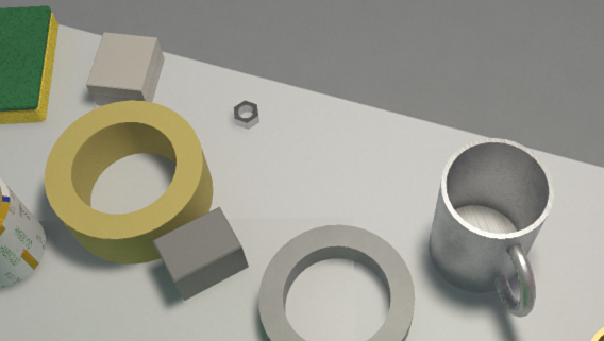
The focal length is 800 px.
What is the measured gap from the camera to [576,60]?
1.59m

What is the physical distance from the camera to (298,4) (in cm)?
169.3

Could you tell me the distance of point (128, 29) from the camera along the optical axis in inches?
66.42

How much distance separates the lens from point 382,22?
165.9 cm

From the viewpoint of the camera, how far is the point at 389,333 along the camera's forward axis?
547mm

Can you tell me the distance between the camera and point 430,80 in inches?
62.43

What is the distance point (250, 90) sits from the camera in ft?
2.22

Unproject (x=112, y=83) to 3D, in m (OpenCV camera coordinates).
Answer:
(-0.150, -0.069, 0.650)

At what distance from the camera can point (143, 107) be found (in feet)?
2.02

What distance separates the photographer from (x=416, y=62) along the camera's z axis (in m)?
1.61
